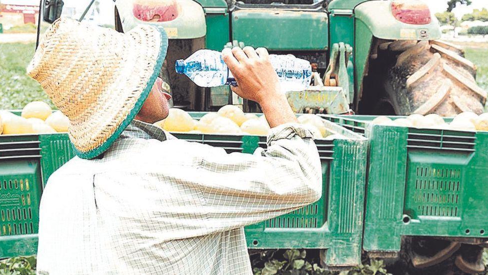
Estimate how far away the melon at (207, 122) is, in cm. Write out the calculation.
Edge pixels: (214, 112), (200, 132)
Real span ~ 12.8 cm
Apparent span = sqrt((214 - 200)**2 + (132 - 112)**2) = 24 px
Focal length ~ 600 px
Distance from the camera = focal length * real span / apparent span = 600 * 12.8 / 24 = 320.0 cm
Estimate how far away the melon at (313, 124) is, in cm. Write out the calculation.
Edge pixels: (302, 114), (325, 134)
Real span ~ 16.5 cm
Apparent span = sqrt((325 - 302)**2 + (134 - 114)**2) = 30 px
Distance from the camera = focal length * real span / apparent span = 600 * 16.5 / 30 = 330.0 cm
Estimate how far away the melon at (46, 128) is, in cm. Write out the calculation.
Edge pixels: (33, 130), (54, 130)
Real span ~ 10.9 cm
Apparent span = 54 - 33 = 21 px
Distance from the camera = focal length * real span / apparent span = 600 * 10.9 / 21 = 311.4 cm
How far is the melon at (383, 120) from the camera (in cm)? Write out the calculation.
Edge pixels: (372, 120), (393, 120)
Real span ~ 11.7 cm
Apparent span = 393 - 372 = 21 px
Distance from the camera = focal length * real span / apparent span = 600 * 11.7 / 21 = 334.3 cm
